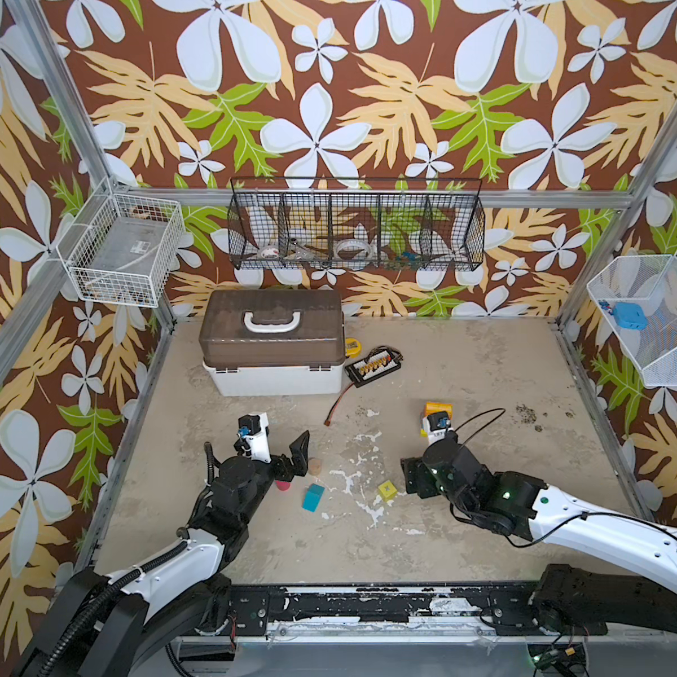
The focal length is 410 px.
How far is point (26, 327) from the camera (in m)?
0.670
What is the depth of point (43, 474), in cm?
74.7
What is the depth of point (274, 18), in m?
0.708
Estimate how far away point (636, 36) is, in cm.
73.3
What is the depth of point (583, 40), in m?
0.733
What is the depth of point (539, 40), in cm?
73.0
